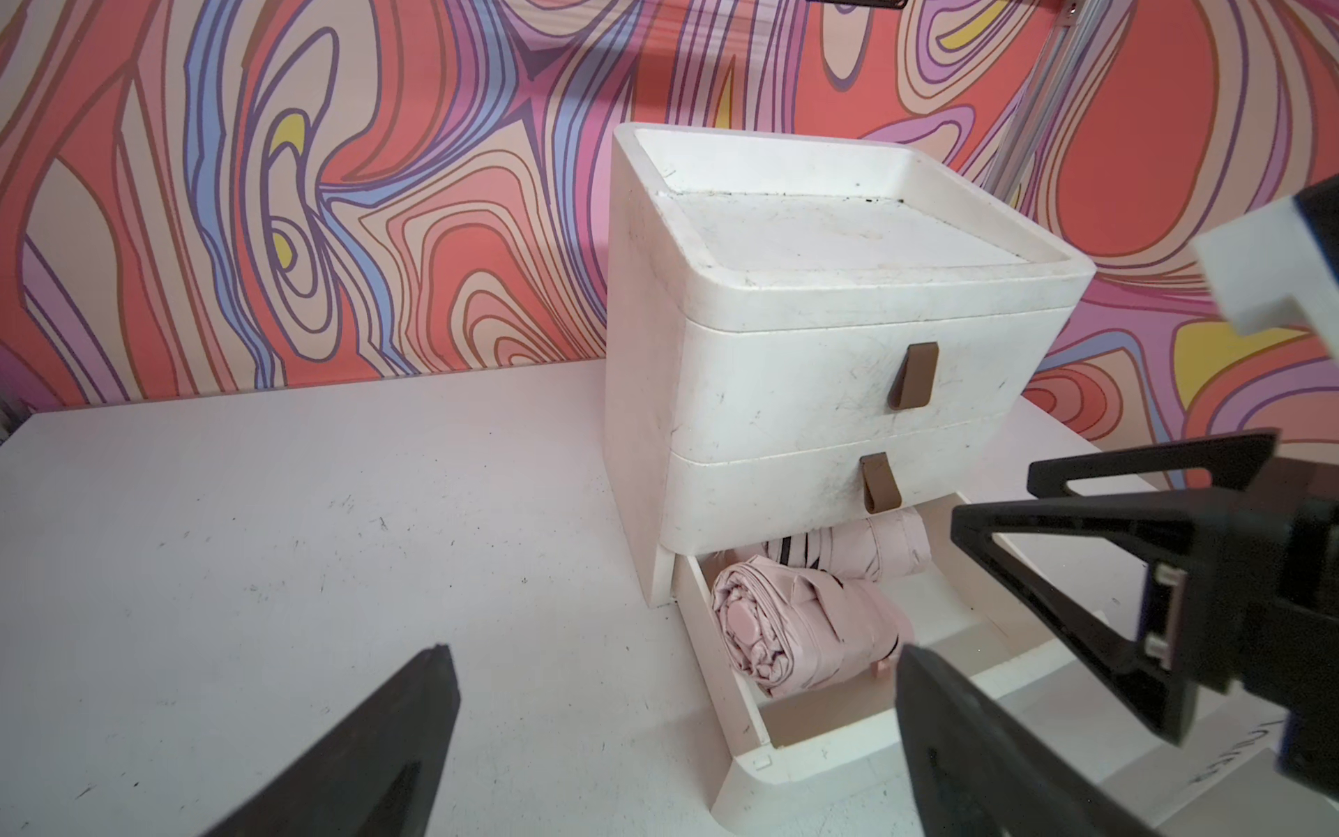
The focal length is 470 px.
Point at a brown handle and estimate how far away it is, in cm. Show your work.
Pixel: (881, 486)
Edge pixels: (871, 454), (885, 510)
Size in the image = √((885 − 871)² + (510 − 454)²) = 58 px
Real size ≈ 3.5 cm
Depth = focal length × real size ÷ size in the image = 470 × 3.5 ÷ 58 = 28.4 cm
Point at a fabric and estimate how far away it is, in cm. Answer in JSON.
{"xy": [806, 626], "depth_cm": 27.8}
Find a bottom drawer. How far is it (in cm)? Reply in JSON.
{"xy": [816, 745], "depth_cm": 22.8}
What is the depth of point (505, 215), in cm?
52.7
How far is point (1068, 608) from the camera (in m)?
0.162
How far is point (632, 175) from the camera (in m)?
0.276
